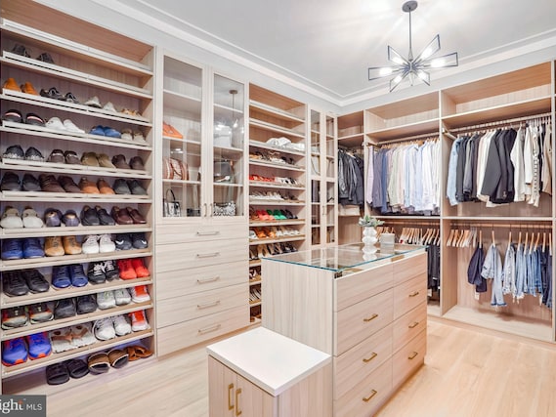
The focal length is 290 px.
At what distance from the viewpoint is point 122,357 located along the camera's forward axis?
2133 millimetres

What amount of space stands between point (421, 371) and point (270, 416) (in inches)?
58.4

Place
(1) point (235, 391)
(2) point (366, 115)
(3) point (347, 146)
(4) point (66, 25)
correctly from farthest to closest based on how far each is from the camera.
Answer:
(3) point (347, 146) > (2) point (366, 115) > (4) point (66, 25) > (1) point (235, 391)

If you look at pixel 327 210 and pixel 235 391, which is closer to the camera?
pixel 235 391

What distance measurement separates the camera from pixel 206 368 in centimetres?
220

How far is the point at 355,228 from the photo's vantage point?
421 cm

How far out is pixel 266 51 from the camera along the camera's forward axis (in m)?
3.02

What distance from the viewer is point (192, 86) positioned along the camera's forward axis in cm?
255

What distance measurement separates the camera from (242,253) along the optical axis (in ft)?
9.17

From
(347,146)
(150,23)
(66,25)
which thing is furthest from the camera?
(347,146)

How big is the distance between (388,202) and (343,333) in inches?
95.1

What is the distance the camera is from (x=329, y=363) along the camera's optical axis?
1348 mm

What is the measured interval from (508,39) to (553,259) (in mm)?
2076

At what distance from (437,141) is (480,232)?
3.60 ft

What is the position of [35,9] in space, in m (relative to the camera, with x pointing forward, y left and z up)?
(1.89, 1.50, 1.24)

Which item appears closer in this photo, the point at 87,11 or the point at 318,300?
the point at 318,300

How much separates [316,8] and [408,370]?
2.76m

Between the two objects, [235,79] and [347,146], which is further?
[347,146]

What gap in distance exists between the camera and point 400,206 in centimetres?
338

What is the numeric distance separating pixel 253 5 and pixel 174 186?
61.4 inches

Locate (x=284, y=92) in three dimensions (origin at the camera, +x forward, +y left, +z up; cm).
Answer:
(365, -9, 145)

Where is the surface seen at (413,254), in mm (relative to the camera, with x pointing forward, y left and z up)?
(2012, -959, -323)

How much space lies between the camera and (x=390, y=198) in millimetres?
3444
